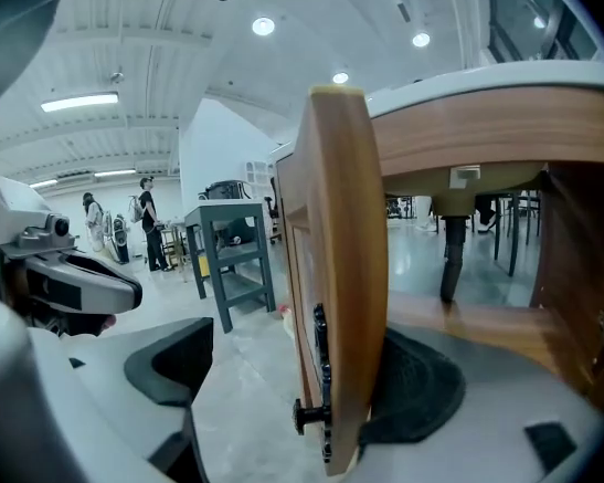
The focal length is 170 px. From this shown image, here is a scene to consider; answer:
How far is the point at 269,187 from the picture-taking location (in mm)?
4150

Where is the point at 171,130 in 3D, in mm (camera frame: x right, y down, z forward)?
(-2470, -2135, 2230)

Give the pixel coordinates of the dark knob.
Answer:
[306,413]

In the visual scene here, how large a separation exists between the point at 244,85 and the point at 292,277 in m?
7.207

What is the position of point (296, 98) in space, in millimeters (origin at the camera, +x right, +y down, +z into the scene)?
(-100, -5887, 5533)

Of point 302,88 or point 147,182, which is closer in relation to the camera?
point 147,182

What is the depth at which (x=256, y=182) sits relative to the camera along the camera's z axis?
3830 millimetres

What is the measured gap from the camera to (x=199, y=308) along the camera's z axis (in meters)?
1.150

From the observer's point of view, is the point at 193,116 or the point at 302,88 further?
the point at 302,88

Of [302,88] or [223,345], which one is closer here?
[223,345]

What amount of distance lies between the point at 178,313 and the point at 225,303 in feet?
2.064

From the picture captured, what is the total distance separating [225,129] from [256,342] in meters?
4.214

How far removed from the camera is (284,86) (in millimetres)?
4739

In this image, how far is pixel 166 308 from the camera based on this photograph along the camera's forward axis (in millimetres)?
1125

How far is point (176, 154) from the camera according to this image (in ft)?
9.880

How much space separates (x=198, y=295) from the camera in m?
1.397

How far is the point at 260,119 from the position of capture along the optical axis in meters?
6.538

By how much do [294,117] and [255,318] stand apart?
8429 millimetres
